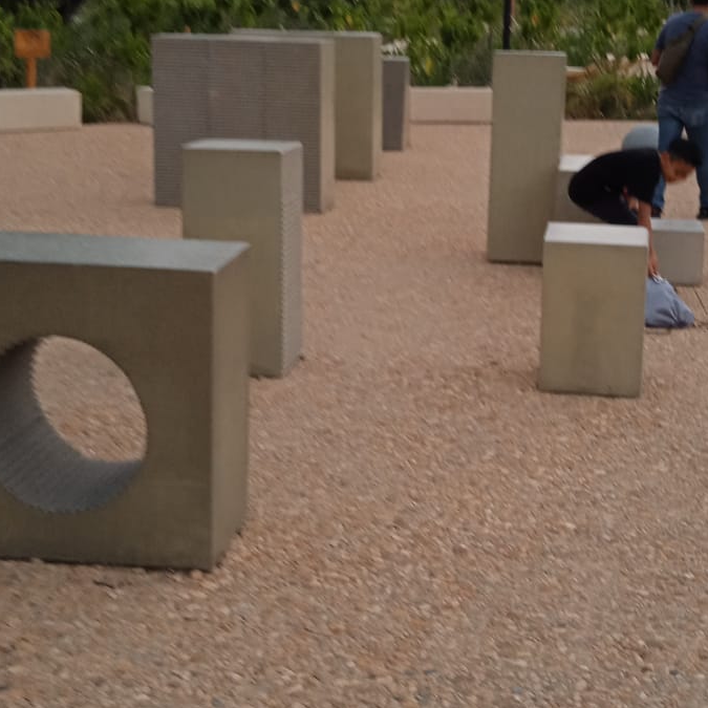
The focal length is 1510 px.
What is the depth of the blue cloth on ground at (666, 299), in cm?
808.6
